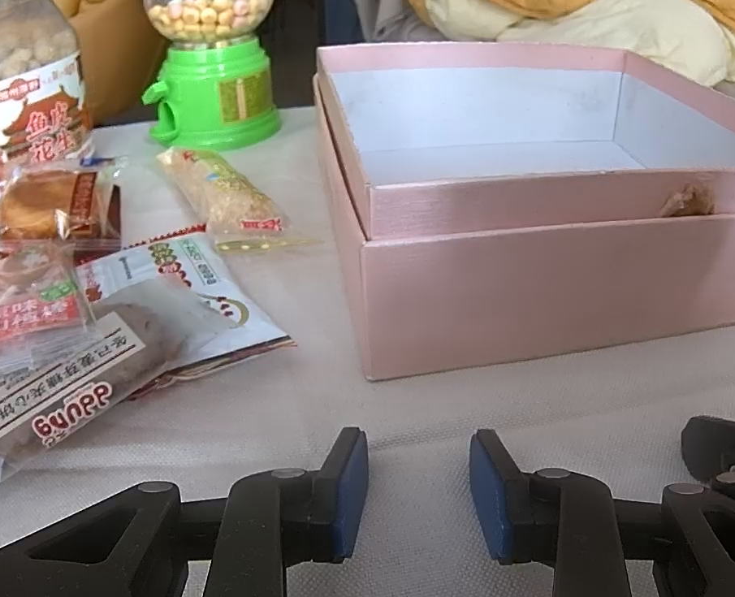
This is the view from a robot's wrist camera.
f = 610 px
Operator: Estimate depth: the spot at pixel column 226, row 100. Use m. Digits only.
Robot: 0.367
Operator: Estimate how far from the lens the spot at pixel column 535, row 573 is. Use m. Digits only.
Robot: 0.135
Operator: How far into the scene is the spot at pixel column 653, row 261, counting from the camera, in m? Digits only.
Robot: 0.184
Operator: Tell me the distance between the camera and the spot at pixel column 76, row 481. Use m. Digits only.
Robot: 0.160
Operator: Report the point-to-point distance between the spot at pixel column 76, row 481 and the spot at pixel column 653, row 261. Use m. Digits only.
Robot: 0.194
